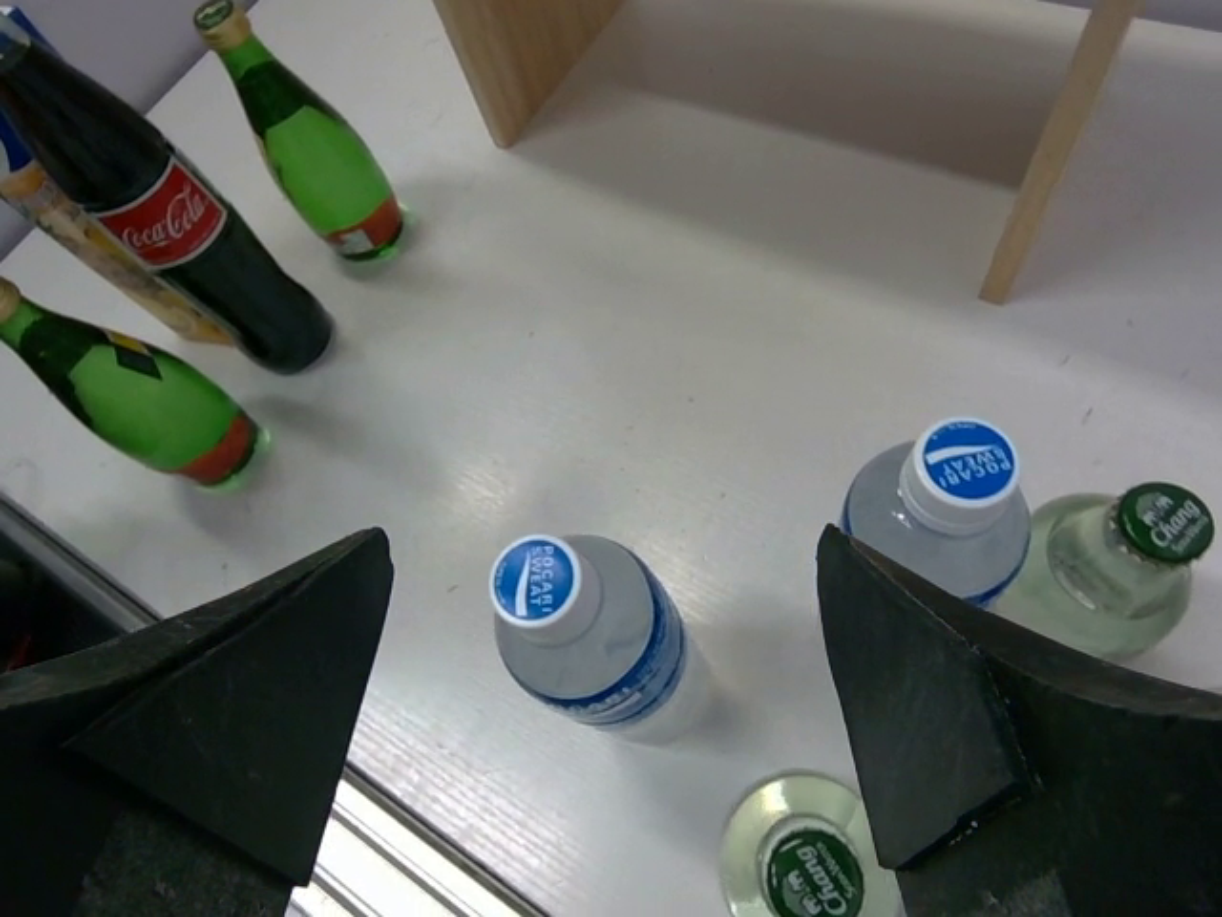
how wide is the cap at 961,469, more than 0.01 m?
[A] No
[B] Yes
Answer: [B] Yes
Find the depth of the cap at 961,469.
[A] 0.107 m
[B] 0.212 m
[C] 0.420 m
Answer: [B] 0.212 m
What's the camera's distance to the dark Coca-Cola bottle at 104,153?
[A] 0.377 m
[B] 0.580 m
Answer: [A] 0.377 m
